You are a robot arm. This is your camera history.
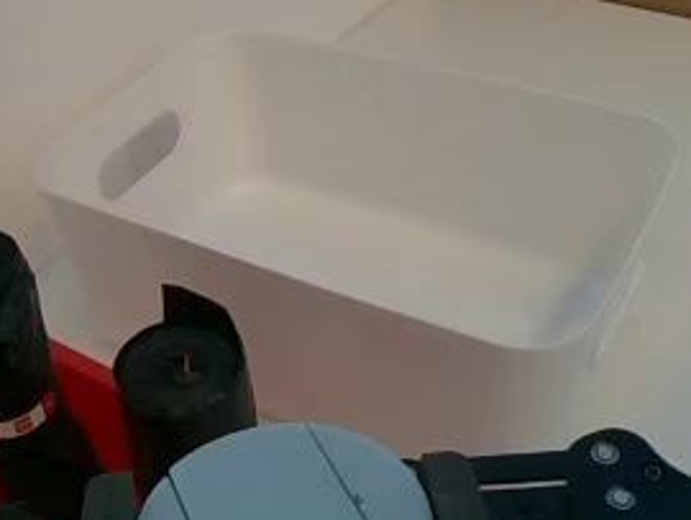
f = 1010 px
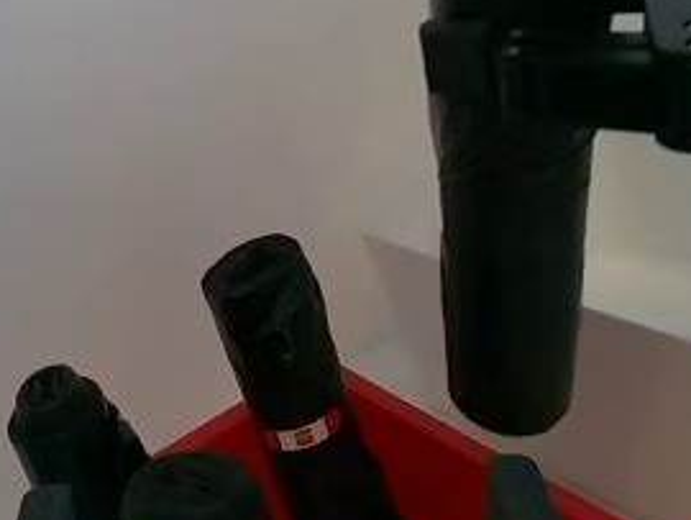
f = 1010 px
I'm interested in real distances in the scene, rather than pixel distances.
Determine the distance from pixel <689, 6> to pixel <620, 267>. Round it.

43 centimetres

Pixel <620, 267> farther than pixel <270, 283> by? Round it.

25 centimetres

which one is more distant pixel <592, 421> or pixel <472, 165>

pixel <592, 421>

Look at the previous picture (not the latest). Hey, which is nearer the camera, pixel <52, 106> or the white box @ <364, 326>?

the white box @ <364, 326>

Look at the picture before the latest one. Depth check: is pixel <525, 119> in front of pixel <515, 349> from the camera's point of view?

no

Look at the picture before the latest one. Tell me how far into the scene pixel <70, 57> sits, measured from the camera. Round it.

60 centimetres

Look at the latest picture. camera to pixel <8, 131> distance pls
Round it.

49 centimetres

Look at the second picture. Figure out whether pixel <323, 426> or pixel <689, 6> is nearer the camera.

pixel <689, 6>

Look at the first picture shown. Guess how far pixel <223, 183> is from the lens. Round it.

68 centimetres

